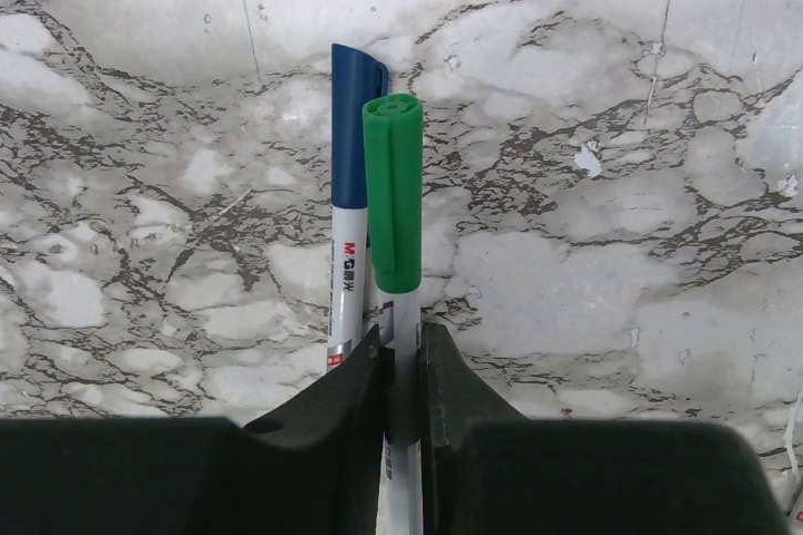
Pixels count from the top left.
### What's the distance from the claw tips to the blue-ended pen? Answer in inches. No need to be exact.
3 inches

